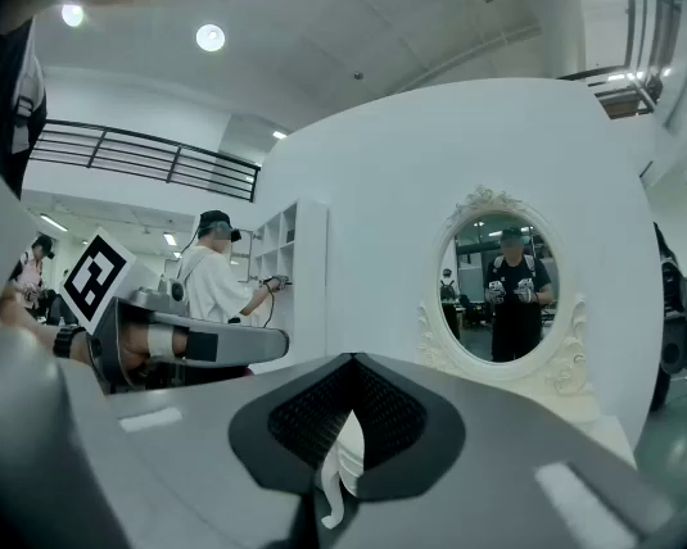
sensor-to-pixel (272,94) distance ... 11 feet.
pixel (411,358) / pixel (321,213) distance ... 4 feet.
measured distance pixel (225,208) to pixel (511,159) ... 12 feet.
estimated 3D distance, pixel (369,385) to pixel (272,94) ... 18 feet.
